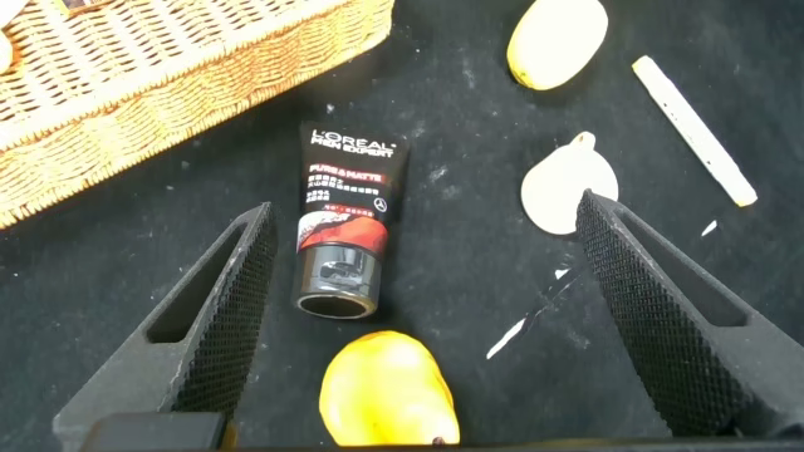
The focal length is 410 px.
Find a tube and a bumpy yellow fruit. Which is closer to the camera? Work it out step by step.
Tube: at (356, 162), depth ≈ 26.3 cm
Bumpy yellow fruit: at (386, 397), depth ≈ 18.5 cm
Depths: 18.5 < 26.3
Closer: bumpy yellow fruit
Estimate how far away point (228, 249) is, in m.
0.095
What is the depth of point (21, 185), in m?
0.206
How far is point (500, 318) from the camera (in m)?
0.274
